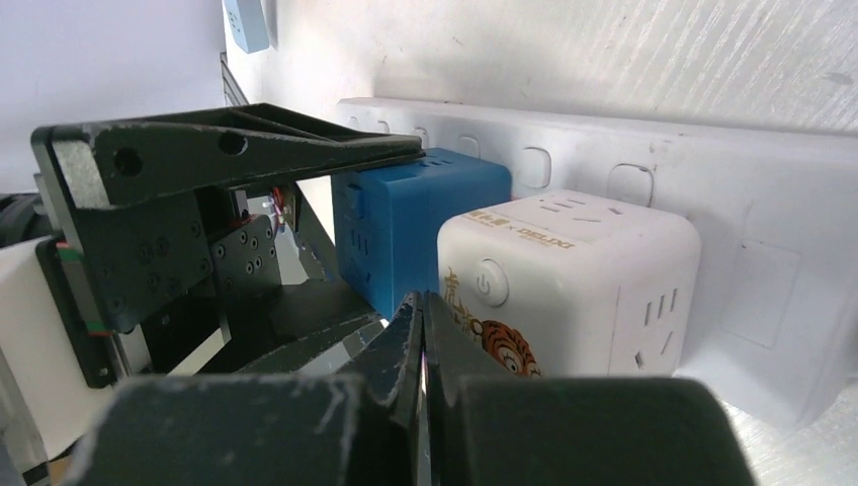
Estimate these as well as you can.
If this photo were rotated 90 degrees clockwise, would the strip seen at (768, 203) be above or below the blue cube seen at (425, 223)?

below

Which direction should the white cube seen at (567, 274) be pushed, toward the camera or away from the camera, so it ends up the same distance from the lens as the blue cube seen at (425, 223)?

away from the camera

If the strip seen at (768, 203) were mistakenly moved to exactly where the white cube seen at (567, 274) is, would it shift to the left or right?

left

An arm moving in from the image's left side grabs the first object it reaches horizontally. Which is it, the white cube seen at (567, 274) or the blue cube seen at (425, 223)?

the blue cube

If an editor dragged the two together until they overlapped, respecting occlusion by depth, which of the blue cube seen at (425, 223) or the white cube seen at (567, 274) would get covered?

the blue cube

